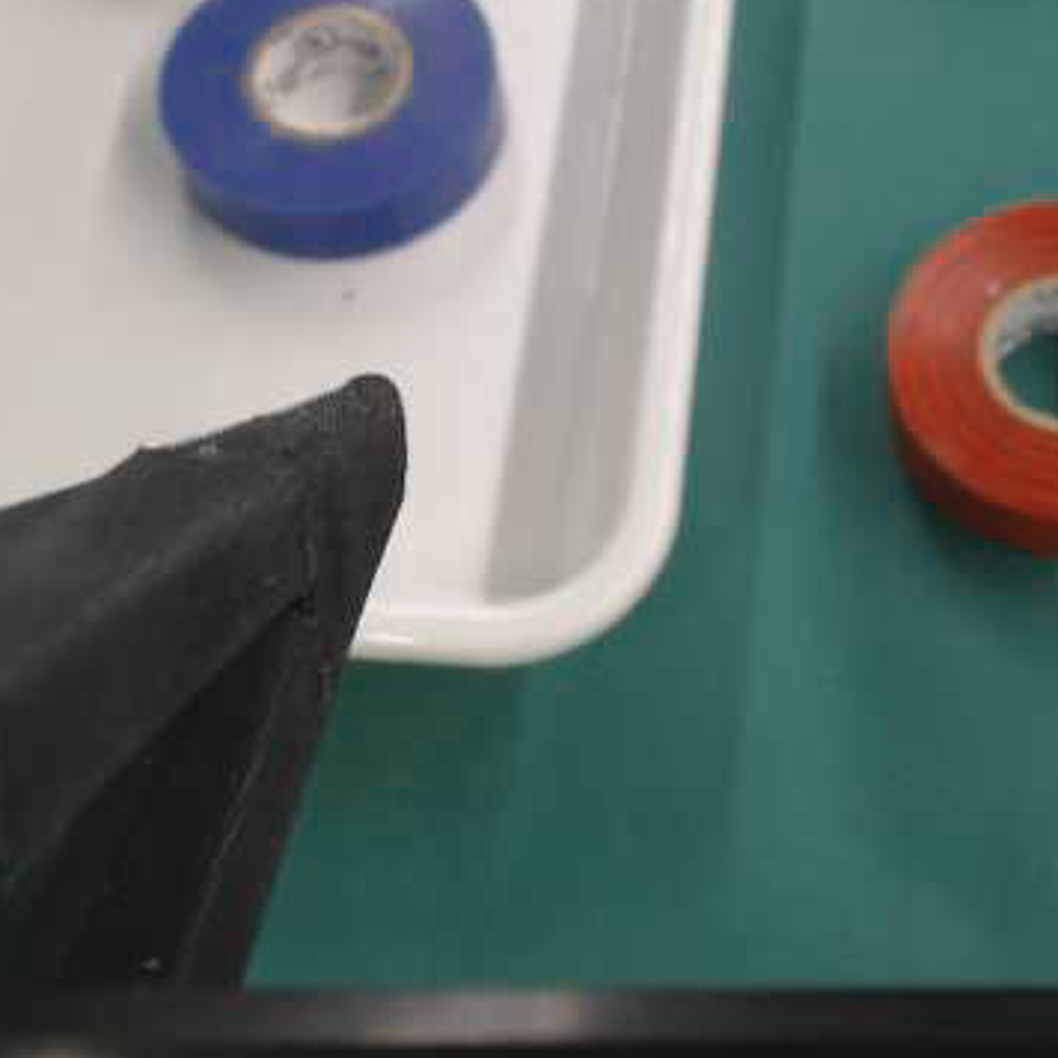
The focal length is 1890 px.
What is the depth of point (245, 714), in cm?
13.7
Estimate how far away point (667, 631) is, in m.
0.375
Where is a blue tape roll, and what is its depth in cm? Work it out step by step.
Pixel: (325, 93)
Edges: (167, 126), (494, 79)
Span in the image = sqrt((494 - 167)**2 + (126 - 79)**2) = 330 px
Actual span ~ 7.2 cm
Distance = focal length * actual span / span in the image = 1890 * 7.2 / 330 = 41.2 cm
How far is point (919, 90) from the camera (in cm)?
44.2
